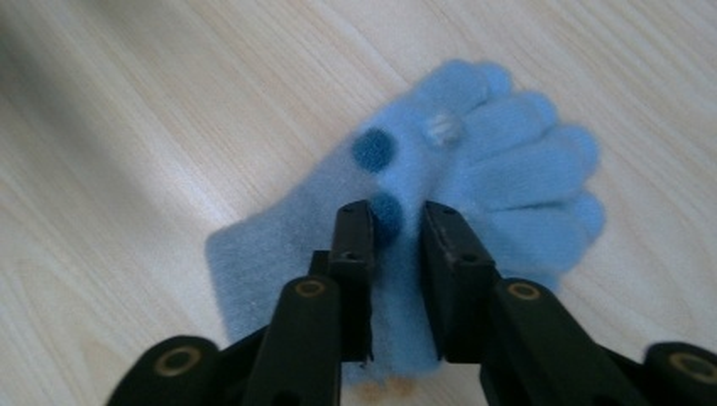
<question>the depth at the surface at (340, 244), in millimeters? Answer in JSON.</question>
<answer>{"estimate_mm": 80}</answer>
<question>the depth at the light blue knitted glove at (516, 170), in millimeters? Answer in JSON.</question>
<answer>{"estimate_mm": 109}</answer>
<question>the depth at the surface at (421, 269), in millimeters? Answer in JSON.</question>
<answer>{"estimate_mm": 98}</answer>
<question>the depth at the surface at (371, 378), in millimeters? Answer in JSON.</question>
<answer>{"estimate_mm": 109}</answer>
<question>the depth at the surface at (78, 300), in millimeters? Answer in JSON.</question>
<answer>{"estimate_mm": 144}</answer>
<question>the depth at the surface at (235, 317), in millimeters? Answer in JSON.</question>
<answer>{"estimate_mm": 112}</answer>
